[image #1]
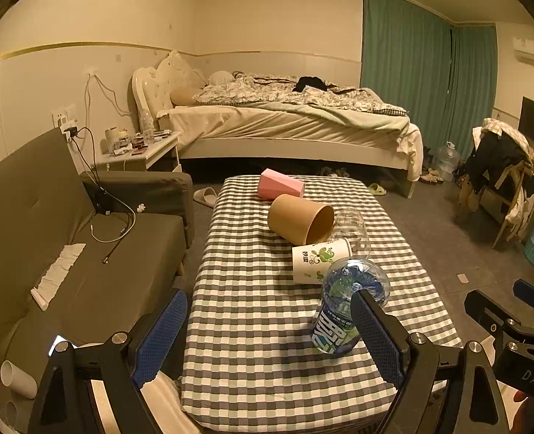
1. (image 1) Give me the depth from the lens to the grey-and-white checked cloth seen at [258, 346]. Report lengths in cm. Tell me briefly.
Around 24cm.
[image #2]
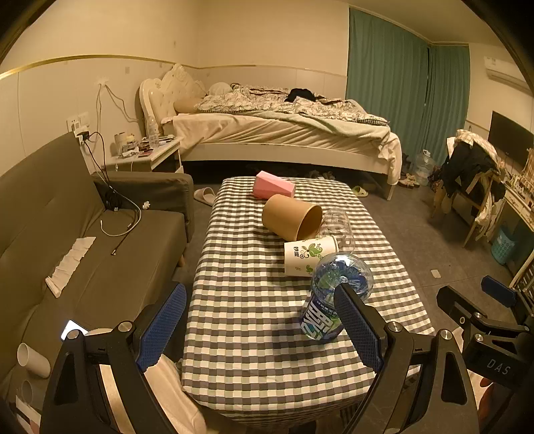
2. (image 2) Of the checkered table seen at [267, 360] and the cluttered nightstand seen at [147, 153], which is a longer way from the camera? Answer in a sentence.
It would be the cluttered nightstand.
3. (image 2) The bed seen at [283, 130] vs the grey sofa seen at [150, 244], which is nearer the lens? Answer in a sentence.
It looks like the grey sofa is nearer.
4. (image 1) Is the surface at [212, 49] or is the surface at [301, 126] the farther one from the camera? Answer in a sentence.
The surface at [212, 49] is farther.
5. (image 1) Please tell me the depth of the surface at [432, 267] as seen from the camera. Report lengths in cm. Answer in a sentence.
It's roughly 101cm from the lens.
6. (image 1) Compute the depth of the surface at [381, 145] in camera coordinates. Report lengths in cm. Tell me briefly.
About 143cm.
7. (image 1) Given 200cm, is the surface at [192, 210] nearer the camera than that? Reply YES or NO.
YES.
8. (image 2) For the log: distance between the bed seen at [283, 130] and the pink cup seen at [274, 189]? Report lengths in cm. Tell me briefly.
Roughly 107cm.
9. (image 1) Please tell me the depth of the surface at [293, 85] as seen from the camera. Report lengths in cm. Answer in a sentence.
I'd estimate 185cm.
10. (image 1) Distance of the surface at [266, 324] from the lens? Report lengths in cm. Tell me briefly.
Roughly 27cm.
